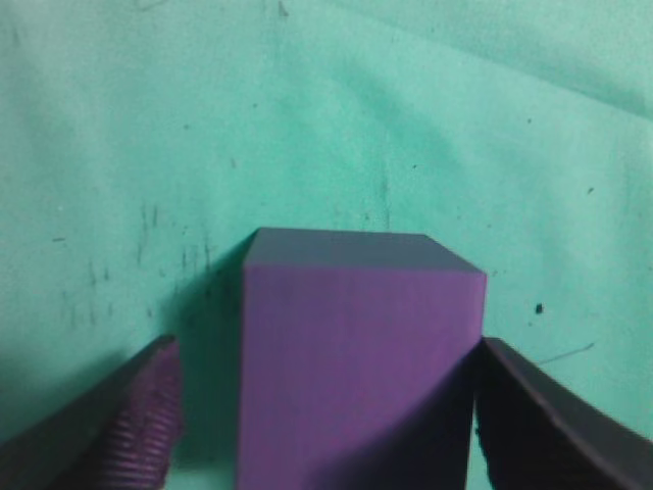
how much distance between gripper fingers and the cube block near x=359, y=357 Approximately 1.1 cm
